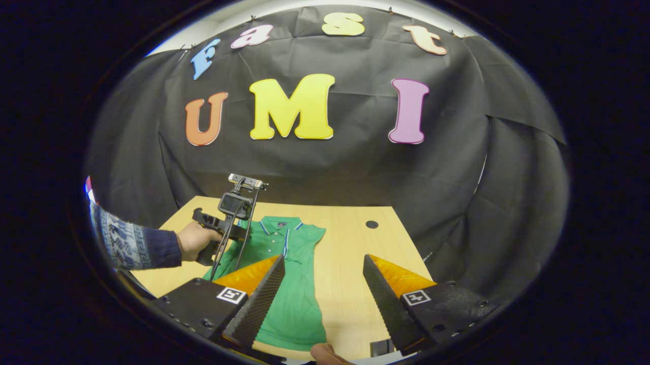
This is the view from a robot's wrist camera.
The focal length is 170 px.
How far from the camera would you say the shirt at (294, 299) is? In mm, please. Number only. 306
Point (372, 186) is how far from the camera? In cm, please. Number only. 68.9
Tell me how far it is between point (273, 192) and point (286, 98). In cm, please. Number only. 46.8
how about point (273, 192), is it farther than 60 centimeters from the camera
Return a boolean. True
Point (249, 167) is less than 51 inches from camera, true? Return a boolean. True
